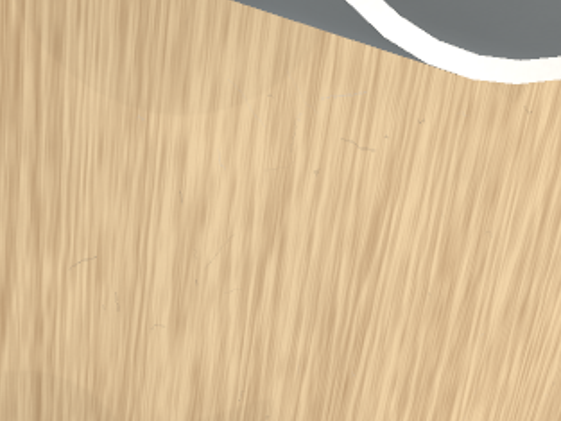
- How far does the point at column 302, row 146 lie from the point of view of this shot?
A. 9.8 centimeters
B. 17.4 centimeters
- B
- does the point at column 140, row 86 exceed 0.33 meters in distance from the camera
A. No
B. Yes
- A
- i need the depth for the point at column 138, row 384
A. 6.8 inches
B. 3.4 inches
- A
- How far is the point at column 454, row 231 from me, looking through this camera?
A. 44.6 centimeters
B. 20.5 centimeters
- B
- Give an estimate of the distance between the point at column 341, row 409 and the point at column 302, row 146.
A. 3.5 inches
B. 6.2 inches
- A
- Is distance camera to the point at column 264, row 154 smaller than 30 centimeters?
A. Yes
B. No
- A
